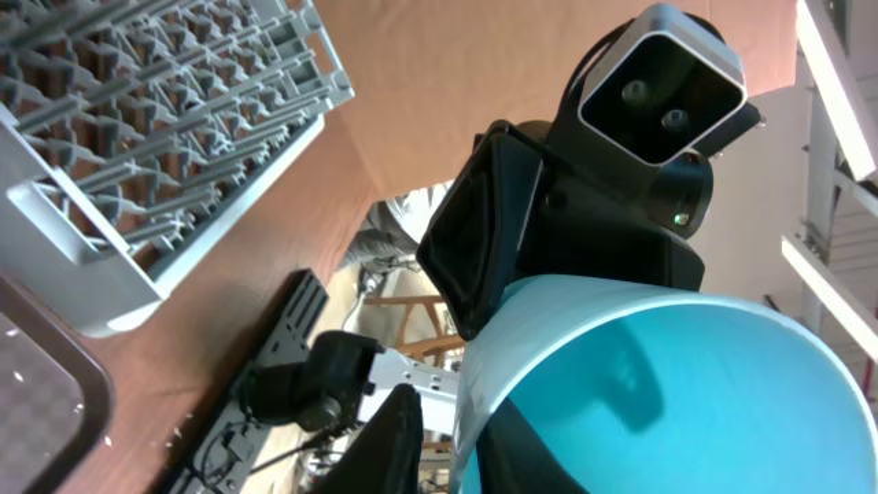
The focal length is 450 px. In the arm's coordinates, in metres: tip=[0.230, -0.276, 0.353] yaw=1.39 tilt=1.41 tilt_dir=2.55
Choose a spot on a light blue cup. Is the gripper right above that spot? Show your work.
Light blue cup: at (681, 393)
Where the gripper would land: left of the picture
Error right in the picture: about 0.056 m
Error up in the picture: about 0.014 m
Picture right, in the arm's axes = (cos(yaw), sin(yaw)) = (cos(1.39), sin(1.39)) = (0.180, 0.984)
Picture up, in the arm's axes = (-sin(yaw), cos(yaw)) = (-0.984, 0.180)
Move = error right * picture right + error up * picture up = 0.056 * (0.180, 0.984) + 0.014 * (-0.984, 0.180) = (-0.004, 0.058) m
New position = tip + move = (0.230, -0.276) + (-0.004, 0.058) = (0.226, -0.218) m
Distance to move = sqrt((-0.004)^2 + 0.058^2) = 0.058 m
Lined up (within 0.02 m)? 0.058 >= 0.02, so no
